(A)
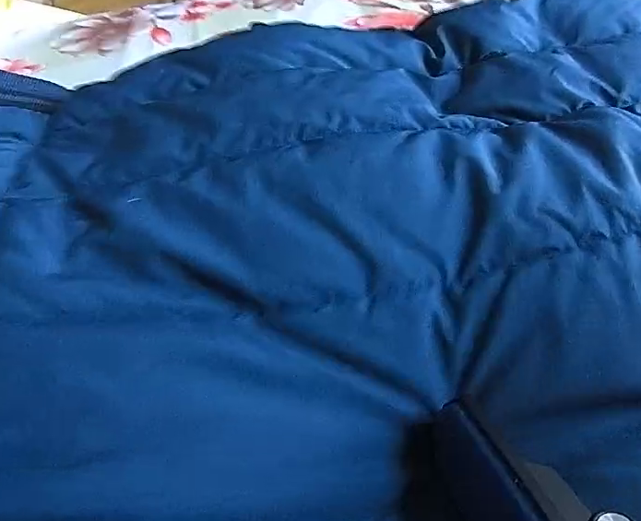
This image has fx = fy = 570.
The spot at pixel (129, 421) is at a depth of 4.3 inches.
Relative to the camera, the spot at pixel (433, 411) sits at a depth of 4.6 inches.
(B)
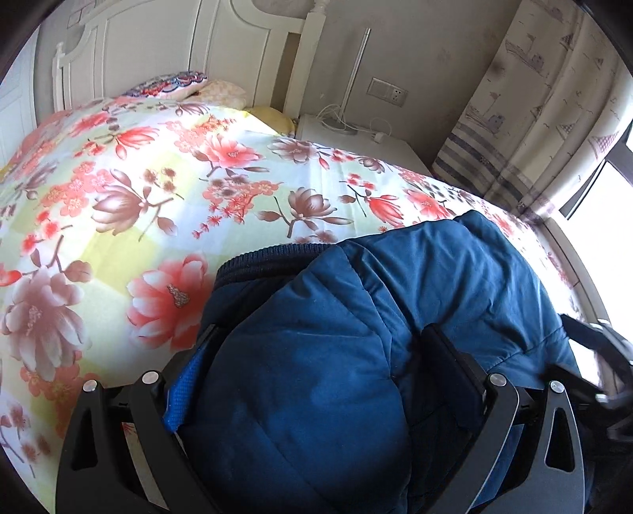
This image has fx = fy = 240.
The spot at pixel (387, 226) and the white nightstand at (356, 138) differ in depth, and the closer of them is the spot at pixel (387, 226).
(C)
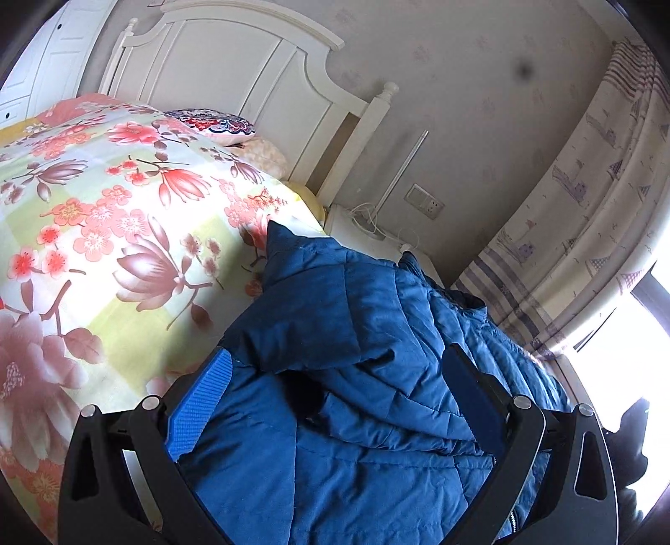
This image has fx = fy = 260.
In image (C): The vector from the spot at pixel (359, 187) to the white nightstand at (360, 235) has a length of 9.5 inches.
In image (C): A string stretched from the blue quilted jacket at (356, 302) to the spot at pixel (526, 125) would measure 50.0 inches.
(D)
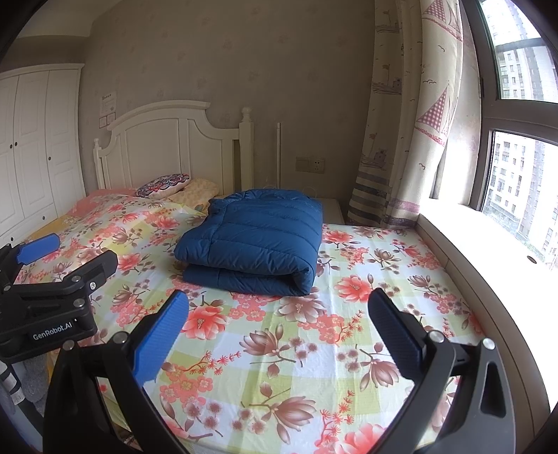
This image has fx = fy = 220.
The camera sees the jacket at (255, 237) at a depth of 13.7 inches.
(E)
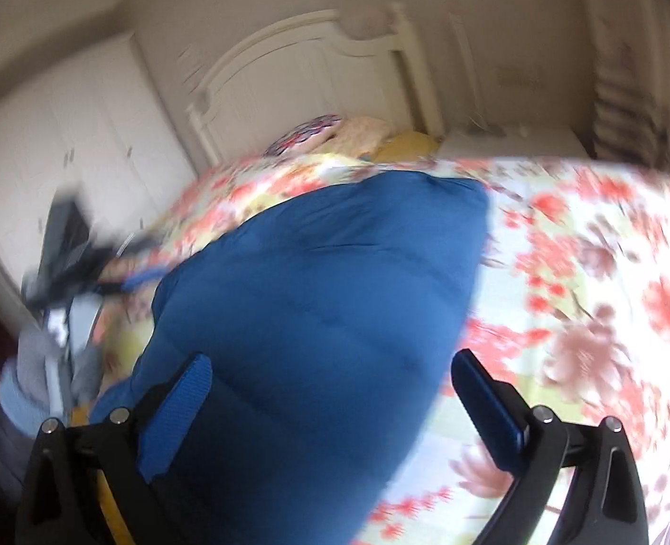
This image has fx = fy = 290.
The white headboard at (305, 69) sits 40.9 inches from the camera.
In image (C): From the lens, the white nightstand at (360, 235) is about 35.9 inches away.
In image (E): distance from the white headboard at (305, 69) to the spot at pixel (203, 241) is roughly 39.9 inches
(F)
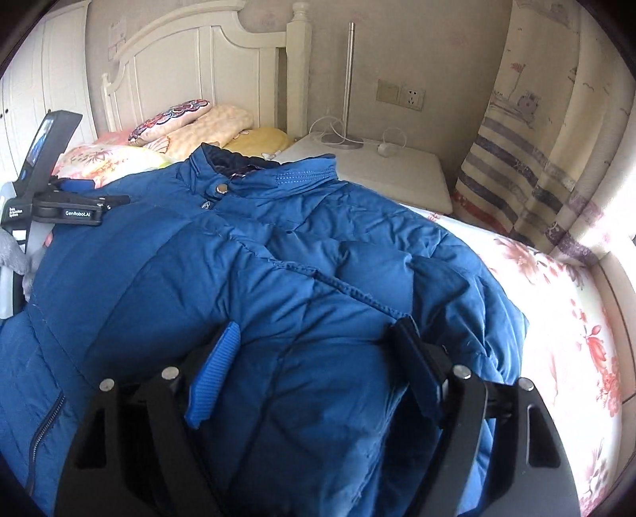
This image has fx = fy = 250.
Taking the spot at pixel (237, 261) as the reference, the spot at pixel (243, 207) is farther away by 2.5 inches.
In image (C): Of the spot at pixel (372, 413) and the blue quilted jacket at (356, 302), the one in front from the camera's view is the spot at pixel (372, 413).
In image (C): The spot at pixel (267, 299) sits 6.7 inches from the camera.
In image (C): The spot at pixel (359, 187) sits 40.1 inches from the camera.
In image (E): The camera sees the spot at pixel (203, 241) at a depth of 18.2 inches.
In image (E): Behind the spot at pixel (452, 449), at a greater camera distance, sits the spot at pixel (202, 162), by 68.7 inches.
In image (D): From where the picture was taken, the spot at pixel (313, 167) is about 47.5 inches away.
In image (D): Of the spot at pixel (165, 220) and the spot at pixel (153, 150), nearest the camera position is the spot at pixel (165, 220).
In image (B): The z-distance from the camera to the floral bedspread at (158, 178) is 7.5 inches.
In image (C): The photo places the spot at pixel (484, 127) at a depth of 32.8 inches.
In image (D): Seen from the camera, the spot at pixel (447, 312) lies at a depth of 11.2 inches.
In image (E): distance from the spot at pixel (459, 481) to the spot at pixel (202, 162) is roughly 89.3 inches
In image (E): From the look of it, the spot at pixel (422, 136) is 39.4 inches from the camera.
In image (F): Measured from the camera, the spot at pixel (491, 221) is 21.5 inches away.
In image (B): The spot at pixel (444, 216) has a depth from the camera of 12.9 inches.
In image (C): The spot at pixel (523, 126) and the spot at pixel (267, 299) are 51.0 inches apart.
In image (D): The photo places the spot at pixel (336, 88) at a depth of 39.4 inches.
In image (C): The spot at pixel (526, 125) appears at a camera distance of 30.8 inches.
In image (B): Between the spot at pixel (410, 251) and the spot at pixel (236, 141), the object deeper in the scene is the spot at pixel (236, 141).
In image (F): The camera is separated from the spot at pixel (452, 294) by 5.0 inches.
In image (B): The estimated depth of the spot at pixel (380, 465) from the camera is 2.4 inches.
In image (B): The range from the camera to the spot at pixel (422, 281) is 4.8 inches.
